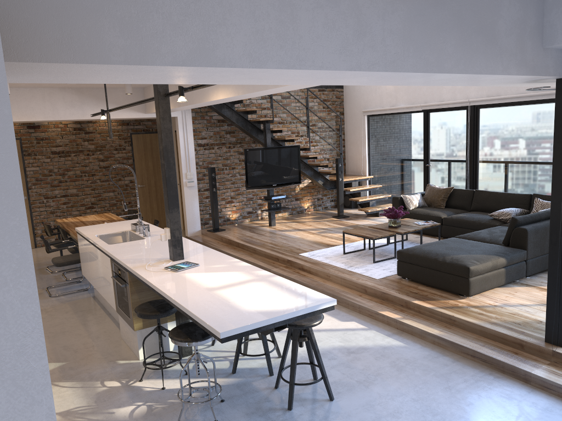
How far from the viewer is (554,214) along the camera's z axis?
3.70m

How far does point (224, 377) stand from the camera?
158 inches

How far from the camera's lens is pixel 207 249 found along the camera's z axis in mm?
4672

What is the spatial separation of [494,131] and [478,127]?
0.30m

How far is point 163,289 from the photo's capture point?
3503 millimetres

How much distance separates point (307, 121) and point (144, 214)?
410 cm

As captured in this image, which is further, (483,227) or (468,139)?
(468,139)

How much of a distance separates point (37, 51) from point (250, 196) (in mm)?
8278

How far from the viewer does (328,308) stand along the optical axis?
308 centimetres

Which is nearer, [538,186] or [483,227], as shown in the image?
[483,227]

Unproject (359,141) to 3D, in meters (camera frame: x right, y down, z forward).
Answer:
(1.73, -1.69, 10.68)

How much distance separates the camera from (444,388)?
3.67m

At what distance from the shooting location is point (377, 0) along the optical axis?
7.97ft

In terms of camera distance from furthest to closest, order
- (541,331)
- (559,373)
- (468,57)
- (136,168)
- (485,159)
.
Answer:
(136,168)
(485,159)
(541,331)
(559,373)
(468,57)

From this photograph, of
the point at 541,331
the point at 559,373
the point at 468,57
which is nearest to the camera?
the point at 468,57

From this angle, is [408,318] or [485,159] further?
[485,159]

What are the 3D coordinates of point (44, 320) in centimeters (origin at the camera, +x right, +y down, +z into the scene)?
(-270, 118, 555)

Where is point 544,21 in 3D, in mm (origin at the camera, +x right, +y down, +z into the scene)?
(1731, -1293, 3200)

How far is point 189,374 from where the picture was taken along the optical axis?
3.61m

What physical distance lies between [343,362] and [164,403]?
1510mm

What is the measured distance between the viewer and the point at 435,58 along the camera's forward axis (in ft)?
8.85

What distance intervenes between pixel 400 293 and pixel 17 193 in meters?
4.72

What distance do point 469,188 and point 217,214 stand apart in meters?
4.56
